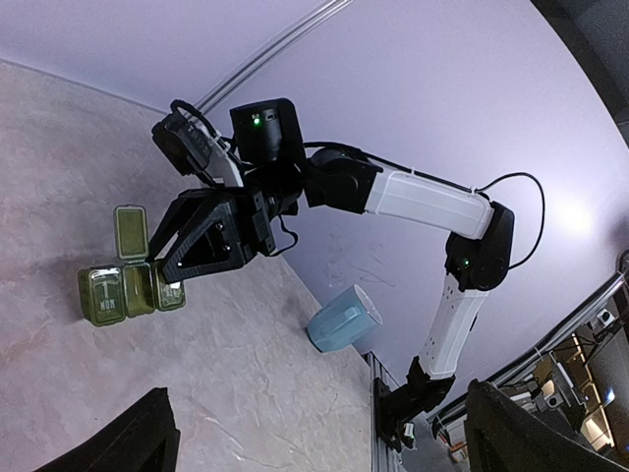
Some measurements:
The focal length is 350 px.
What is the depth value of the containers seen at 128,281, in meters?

0.228 meters.

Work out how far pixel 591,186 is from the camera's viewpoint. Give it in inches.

27.5 inches.

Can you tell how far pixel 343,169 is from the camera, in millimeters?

365 millimeters.

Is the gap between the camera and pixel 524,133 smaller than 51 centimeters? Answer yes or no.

No.

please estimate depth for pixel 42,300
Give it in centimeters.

18.9 centimeters.

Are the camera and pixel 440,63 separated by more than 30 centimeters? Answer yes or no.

Yes.

